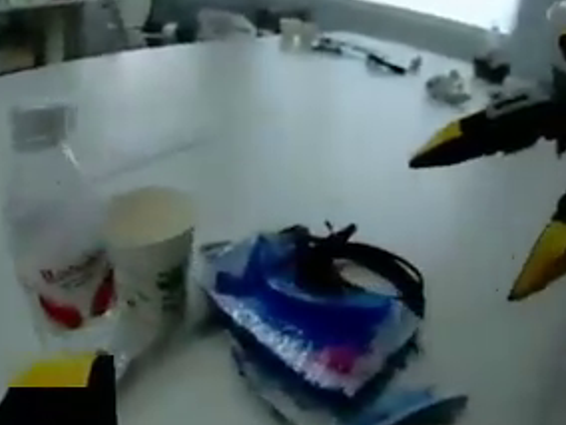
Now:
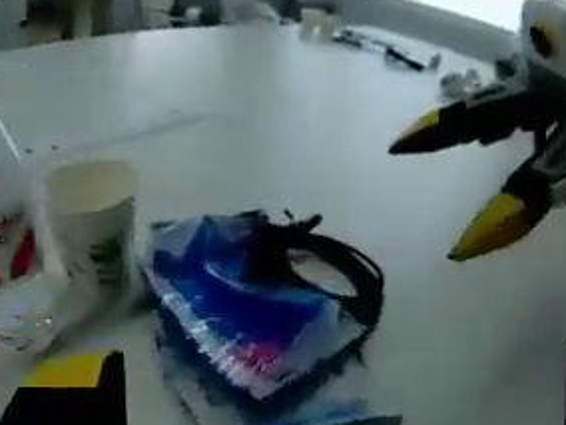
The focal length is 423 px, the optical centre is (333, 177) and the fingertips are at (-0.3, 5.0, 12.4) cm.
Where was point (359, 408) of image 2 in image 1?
[430, 393]
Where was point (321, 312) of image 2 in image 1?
[389, 312]
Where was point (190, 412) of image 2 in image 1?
[283, 417]
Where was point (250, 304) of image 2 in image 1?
[319, 313]
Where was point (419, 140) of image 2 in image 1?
[441, 153]
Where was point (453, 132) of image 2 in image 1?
[476, 144]
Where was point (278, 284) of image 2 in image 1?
[340, 291]
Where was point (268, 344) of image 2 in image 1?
[343, 347]
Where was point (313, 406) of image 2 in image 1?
[389, 397]
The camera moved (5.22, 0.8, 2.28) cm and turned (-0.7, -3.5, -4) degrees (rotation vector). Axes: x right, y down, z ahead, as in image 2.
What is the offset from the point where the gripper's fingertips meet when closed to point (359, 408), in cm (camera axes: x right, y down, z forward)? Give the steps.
Match in image 1: (430, 393)
Lens distortion: too large to triangulate
Depth ≈ 22.5 cm
Right of the camera ≈ 1.6 cm
Down from the camera ≈ 13.7 cm
Offset = (right, down, depth) − fingertips = (1.6, 13.7, 22.5) − (-0.3, 5.0, 12.4) = (1.9, 8.7, 10.1) cm
Between the fingers? no
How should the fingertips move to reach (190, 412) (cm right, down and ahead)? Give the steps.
Match in image 1: (283, 417)
Lens distortion: too large to triangulate
Depth ≈ 20.1 cm
Right of the camera ≈ -8.0 cm
Down from the camera ≈ 13.1 cm
Offset = (right, down, depth) − fingertips = (-8.0, 13.1, 20.1) − (-0.3, 5.0, 12.4) = (-7.7, 8.1, 7.7) cm
Between the fingers? no
